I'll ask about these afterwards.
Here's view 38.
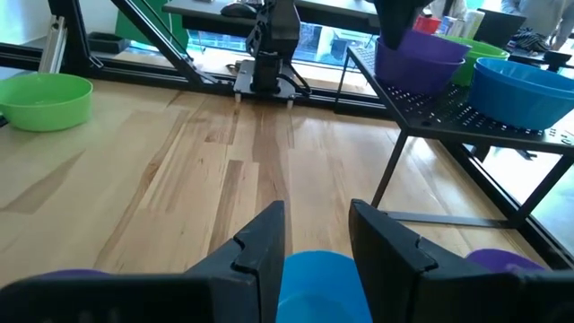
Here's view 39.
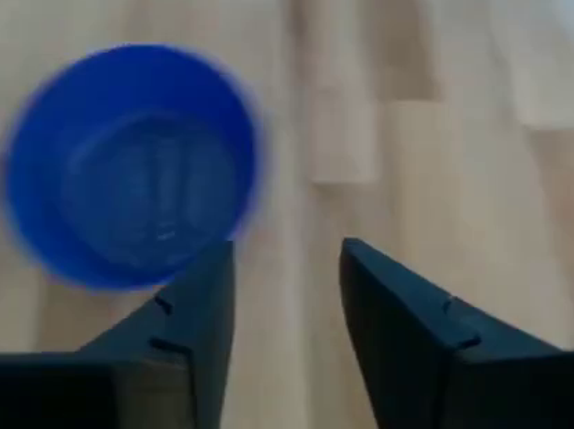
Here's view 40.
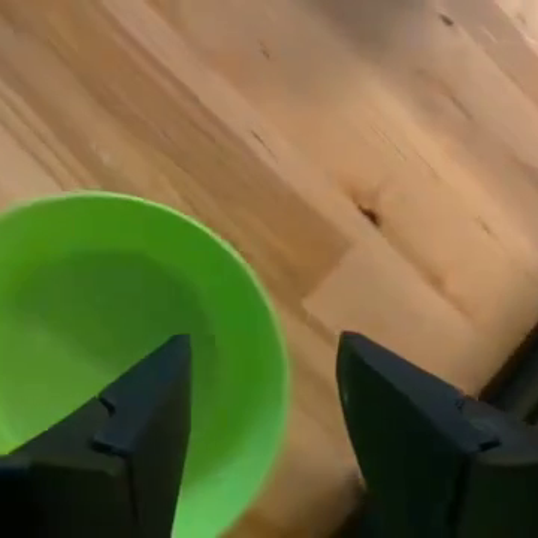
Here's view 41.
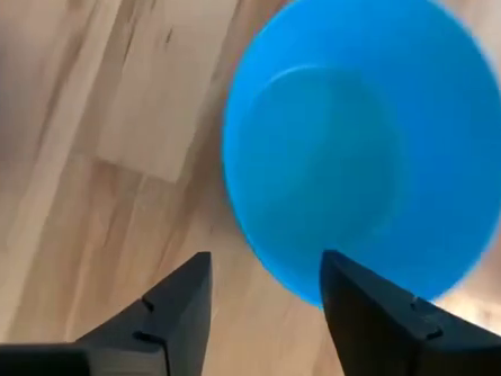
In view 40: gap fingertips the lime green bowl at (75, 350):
103 mm
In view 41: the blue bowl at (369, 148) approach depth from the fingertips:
76 mm
